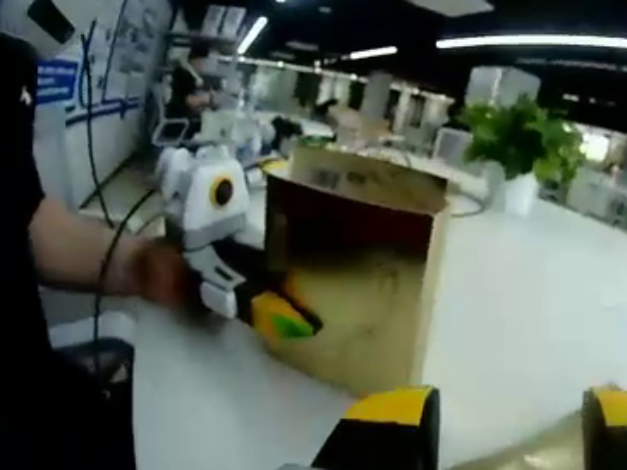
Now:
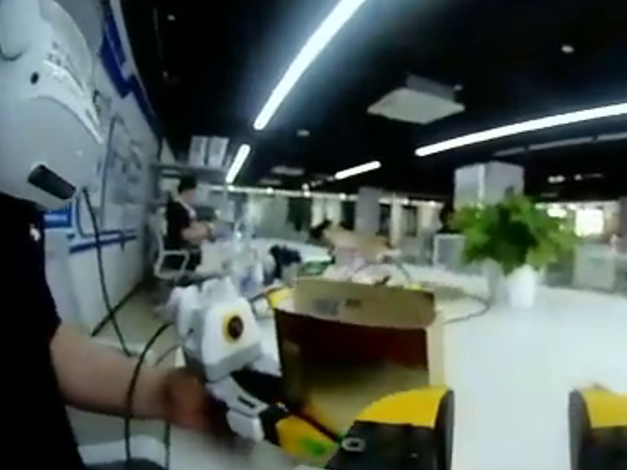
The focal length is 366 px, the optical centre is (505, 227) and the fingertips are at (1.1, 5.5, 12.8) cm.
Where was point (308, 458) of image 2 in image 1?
[279, 341]
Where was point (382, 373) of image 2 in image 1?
[375, 257]
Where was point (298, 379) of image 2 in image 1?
[281, 254]
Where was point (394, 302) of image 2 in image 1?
[398, 184]
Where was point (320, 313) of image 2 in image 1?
[317, 184]
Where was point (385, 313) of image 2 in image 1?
[389, 193]
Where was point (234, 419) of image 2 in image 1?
[208, 292]
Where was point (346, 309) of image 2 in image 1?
[347, 183]
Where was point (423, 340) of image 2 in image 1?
[428, 228]
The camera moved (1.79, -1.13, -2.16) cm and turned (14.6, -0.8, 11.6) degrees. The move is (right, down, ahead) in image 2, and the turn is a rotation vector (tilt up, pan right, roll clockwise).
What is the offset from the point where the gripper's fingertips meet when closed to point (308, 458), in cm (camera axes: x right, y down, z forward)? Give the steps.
Match in image 1: (279, 341)
Lens distortion: too large to triangulate
Estimated depth ~ 23.0 cm
Right of the camera ~ -16.8 cm
Down from the camera ~ 19.8 cm
Offset = (right, down, depth) - fingertips = (-16.8, 19.8, 23.0) - (1.1, 5.5, 12.8) = (-17.9, 14.3, 10.2) cm
Between the fingers? no
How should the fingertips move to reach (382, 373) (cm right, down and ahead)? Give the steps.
Match in image 1: (375, 257)
Lens distortion: too large to triangulate
Estimated depth ~ 21.7 cm
Right of the camera ~ -8.1 cm
Down from the camera ~ 9.6 cm
Offset = (right, down, depth) - fingertips = (-8.1, 9.6, 21.7) - (1.1, 5.5, 12.8) = (-9.2, 4.1, 8.9) cm
Between the fingers? no
